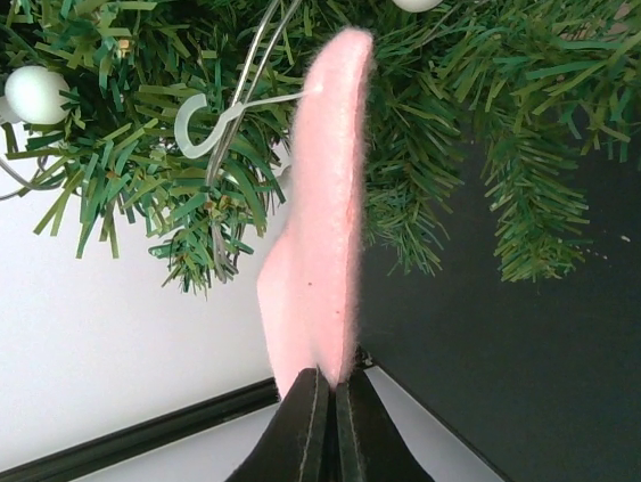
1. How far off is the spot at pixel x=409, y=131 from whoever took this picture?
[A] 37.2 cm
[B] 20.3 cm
[B]
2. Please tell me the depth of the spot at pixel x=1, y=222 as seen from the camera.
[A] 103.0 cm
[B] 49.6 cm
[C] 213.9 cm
[B]
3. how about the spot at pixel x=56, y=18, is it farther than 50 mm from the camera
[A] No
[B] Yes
[B]
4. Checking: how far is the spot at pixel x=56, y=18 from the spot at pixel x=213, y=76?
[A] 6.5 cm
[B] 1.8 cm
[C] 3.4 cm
[C]
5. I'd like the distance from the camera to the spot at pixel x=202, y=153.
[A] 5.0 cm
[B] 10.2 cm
[B]
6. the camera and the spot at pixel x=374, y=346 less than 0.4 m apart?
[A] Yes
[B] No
[B]
